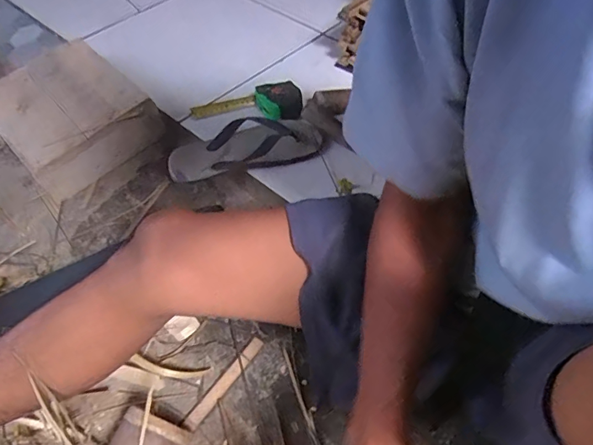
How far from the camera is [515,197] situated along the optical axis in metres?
0.253

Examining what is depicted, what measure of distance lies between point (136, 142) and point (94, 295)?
0.388m

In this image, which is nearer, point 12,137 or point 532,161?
point 532,161

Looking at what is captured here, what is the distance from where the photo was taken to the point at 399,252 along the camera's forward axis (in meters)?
0.379

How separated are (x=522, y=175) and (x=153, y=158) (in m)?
0.713

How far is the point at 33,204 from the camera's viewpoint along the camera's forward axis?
757mm

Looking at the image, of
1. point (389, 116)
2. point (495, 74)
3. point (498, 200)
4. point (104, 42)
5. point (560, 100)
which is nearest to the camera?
point (560, 100)

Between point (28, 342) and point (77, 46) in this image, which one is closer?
point (28, 342)

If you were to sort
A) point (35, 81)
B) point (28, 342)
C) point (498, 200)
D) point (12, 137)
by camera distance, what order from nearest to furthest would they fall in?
point (498, 200) < point (28, 342) < point (12, 137) < point (35, 81)

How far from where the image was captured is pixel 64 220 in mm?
728

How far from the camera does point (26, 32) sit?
0.958 m

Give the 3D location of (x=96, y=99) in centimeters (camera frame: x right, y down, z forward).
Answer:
(-33.3, -20.5, 73.8)

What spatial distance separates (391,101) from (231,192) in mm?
469

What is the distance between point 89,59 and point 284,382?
68.6cm

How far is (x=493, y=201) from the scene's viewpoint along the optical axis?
0.272 m

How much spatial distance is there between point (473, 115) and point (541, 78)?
50 millimetres

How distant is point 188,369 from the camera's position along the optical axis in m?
0.570

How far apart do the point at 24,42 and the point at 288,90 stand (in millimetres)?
598

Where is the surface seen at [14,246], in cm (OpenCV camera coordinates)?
(-44.6, 3.8, 69.9)

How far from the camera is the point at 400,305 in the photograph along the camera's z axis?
0.370 meters

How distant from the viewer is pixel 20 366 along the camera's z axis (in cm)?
47.5

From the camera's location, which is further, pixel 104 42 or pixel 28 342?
pixel 104 42

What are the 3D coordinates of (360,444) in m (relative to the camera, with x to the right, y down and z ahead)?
(0.051, 0.175, 0.350)
